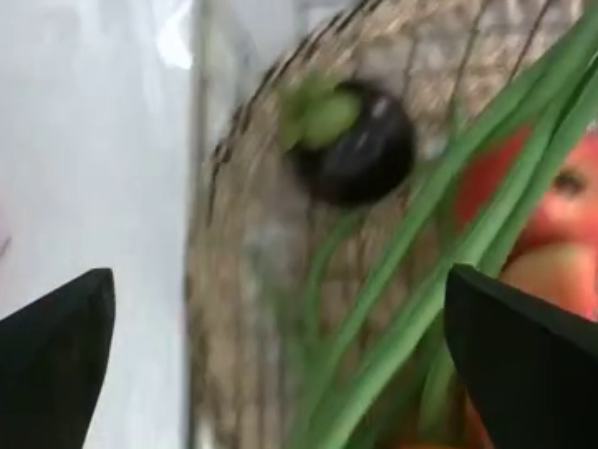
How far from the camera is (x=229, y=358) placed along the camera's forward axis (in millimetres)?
281

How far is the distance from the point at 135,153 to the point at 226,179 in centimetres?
6.0

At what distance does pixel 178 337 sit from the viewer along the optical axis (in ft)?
0.949

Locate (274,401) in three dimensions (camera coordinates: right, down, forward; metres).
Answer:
(-0.014, 0.090, 0.277)

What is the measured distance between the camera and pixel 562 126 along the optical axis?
0.195 m

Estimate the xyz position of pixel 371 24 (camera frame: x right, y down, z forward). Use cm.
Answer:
(4.1, -11.7, 31.7)

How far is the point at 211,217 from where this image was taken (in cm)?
29.7

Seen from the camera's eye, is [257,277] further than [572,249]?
Yes

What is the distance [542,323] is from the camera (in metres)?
0.083

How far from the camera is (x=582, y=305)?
0.650 ft

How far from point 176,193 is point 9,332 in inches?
9.33

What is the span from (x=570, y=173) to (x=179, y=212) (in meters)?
0.192

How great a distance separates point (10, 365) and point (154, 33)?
302mm

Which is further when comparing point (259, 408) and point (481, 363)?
point (259, 408)

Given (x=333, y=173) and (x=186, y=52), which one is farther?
(x=186, y=52)

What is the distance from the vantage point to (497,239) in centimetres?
20.6

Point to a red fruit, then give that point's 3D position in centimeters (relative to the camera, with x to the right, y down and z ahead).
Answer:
(573, 194), at (10.4, -1.2, 21.9)

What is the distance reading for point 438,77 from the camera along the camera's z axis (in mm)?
308
